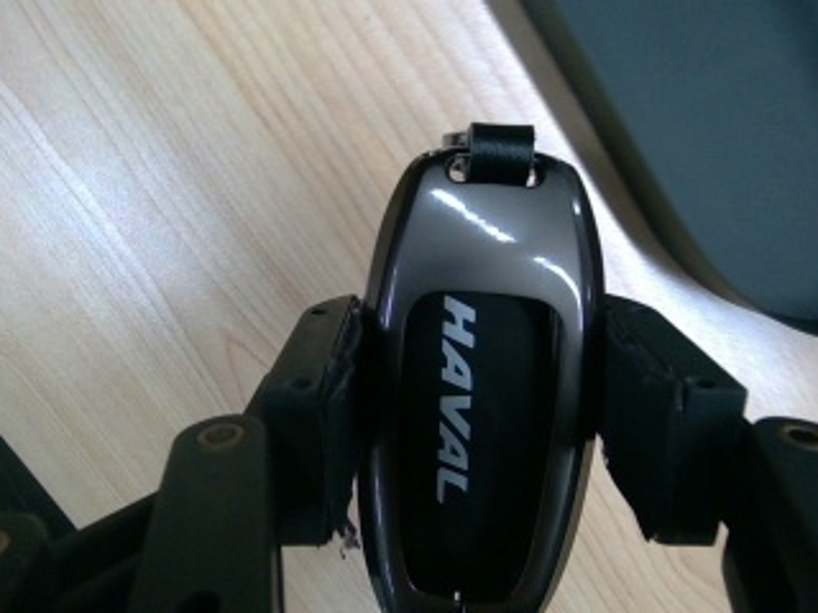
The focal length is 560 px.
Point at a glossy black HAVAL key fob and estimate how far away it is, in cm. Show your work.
Position in the image: (484, 287)
Edges: (369, 364), (583, 373)
Span in the image = √((583 − 369)² + (373 − 364)²) = 214 px
Real span ≈ 3.4 cm
Distance = focal length × real span ÷ span in the image = 560 × 3.4 ÷ 214 = 8.9 cm
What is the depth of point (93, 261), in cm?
20.4
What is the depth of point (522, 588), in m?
0.092
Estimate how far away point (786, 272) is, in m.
0.196
